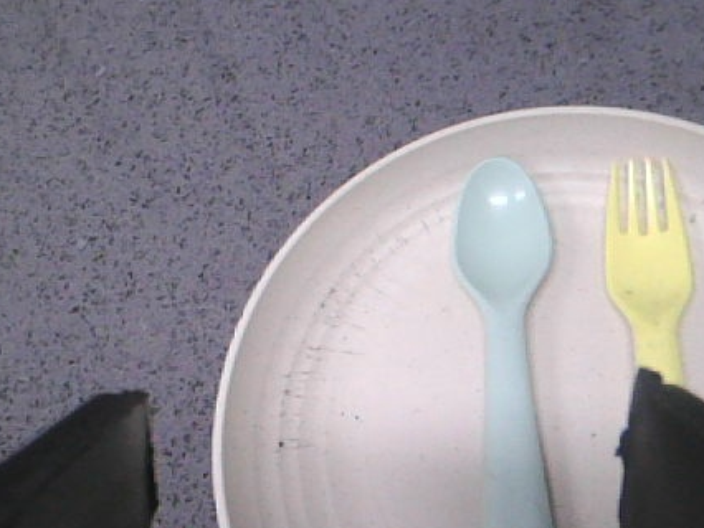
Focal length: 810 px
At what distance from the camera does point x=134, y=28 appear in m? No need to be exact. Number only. 0.37
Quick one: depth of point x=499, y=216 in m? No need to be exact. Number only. 0.27
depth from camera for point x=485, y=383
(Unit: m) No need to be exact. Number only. 0.25
